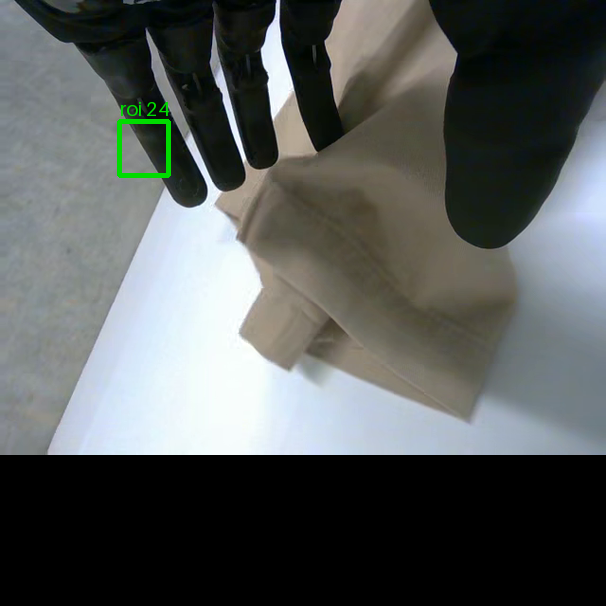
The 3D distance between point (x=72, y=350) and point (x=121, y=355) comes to 172 mm.
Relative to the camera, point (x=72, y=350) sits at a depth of 634 mm.
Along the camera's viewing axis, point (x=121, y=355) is 531 mm out.
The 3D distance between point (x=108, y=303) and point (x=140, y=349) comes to 214 mm.
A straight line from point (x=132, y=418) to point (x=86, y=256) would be 322 mm long.
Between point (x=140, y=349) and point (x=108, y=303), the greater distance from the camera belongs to point (x=108, y=303).
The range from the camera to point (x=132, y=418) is 434 mm.
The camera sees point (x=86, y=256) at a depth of 639 mm.
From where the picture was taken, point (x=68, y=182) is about 616 mm away.
